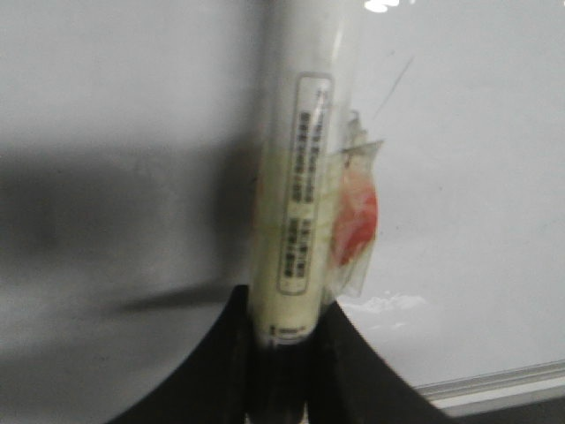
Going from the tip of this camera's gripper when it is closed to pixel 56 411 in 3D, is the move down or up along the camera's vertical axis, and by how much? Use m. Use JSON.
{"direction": "down", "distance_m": 0.041}

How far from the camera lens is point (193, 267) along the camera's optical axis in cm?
13.0

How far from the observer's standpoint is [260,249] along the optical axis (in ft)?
0.294

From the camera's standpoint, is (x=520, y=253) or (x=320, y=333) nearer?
(x=320, y=333)

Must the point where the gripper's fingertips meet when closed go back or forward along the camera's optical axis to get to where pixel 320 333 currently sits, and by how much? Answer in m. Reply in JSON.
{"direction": "back", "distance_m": 0.026}

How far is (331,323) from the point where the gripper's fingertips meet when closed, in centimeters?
2.7

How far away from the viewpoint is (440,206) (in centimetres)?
13.6

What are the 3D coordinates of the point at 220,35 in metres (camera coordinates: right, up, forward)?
(-0.014, 0.036, 0.098)

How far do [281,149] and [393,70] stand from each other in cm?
4.5

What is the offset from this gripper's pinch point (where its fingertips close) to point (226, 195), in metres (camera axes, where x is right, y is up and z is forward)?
(-0.015, 0.033, 0.004)

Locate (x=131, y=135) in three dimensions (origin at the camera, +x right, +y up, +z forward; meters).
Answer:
(-0.037, 0.014, 0.107)

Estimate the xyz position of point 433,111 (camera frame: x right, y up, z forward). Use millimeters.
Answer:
(40, 22, 117)

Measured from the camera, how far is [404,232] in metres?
0.140

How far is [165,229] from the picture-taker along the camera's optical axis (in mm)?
122

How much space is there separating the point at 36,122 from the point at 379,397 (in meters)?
0.093

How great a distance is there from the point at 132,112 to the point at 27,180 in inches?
1.23

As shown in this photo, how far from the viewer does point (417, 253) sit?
0.146m

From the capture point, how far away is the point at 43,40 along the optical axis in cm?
9.3

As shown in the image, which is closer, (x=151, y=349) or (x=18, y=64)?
(x=18, y=64)

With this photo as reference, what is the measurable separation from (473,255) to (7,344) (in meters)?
0.151

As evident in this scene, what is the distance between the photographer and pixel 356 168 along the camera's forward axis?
9.3 cm

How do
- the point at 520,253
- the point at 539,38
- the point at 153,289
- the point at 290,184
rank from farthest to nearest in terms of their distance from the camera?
the point at 520,253 > the point at 153,289 > the point at 539,38 > the point at 290,184

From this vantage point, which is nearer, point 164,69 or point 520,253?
point 164,69

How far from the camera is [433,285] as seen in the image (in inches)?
6.12

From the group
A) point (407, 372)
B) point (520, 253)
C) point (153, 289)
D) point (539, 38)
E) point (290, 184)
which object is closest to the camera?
point (290, 184)

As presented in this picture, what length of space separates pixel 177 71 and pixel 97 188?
0.122 feet

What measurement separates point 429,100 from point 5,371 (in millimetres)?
150
